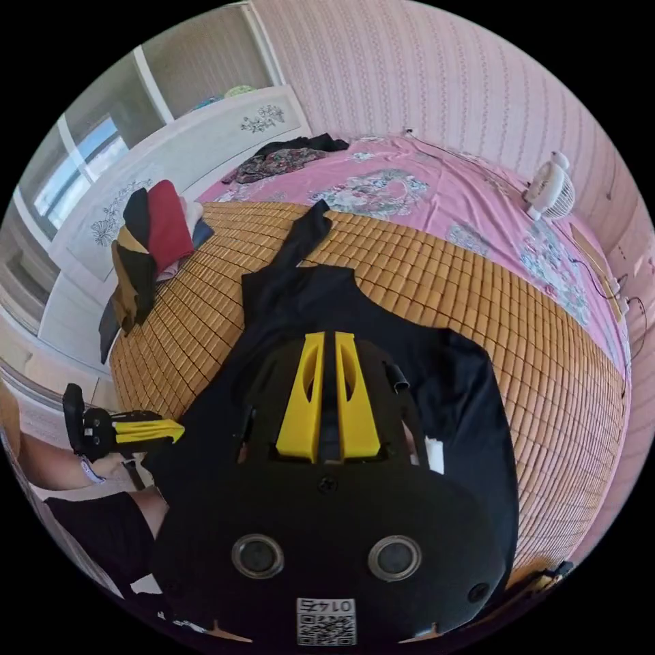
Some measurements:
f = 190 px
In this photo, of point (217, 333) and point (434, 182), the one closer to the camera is point (217, 333).
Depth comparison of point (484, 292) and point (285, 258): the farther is point (285, 258).
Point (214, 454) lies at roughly twenty-five centimetres from the camera.
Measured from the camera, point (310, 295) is thirty-five centimetres away.
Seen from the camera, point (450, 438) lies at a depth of twenty-one centimetres.
